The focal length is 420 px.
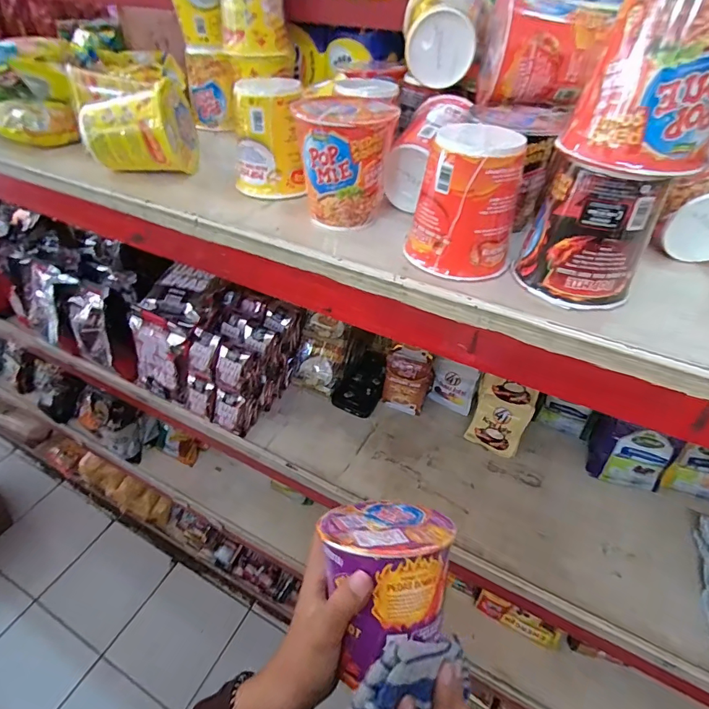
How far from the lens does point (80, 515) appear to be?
1.583 metres

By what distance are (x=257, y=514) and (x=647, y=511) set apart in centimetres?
82.3

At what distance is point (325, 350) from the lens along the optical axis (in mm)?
780

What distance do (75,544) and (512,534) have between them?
5.188ft

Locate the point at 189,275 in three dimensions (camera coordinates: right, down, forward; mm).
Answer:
(-298, -143, 751)

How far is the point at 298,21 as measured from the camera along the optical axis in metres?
0.670

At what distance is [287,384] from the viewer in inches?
31.76

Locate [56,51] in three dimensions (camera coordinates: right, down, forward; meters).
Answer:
(-0.462, -0.470, 0.648)

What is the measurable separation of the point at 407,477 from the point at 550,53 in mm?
564

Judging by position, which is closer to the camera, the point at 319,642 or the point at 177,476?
the point at 319,642

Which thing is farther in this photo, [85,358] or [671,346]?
[85,358]

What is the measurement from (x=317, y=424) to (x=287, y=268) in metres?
0.397

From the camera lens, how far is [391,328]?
400 millimetres

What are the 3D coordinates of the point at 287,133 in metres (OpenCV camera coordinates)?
(-0.075, -0.246, 0.465)

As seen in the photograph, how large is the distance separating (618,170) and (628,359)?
0.136m

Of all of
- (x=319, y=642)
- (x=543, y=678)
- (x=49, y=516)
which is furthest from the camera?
(x=49, y=516)

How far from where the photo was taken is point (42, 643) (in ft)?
4.438

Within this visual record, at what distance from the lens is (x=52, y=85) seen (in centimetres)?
62.8

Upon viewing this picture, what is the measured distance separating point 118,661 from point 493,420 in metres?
1.373

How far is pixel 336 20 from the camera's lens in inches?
25.90

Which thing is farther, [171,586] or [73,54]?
[171,586]

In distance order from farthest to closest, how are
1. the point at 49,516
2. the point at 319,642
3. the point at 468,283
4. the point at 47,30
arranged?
the point at 49,516, the point at 47,30, the point at 468,283, the point at 319,642

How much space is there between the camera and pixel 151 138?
0.493 metres
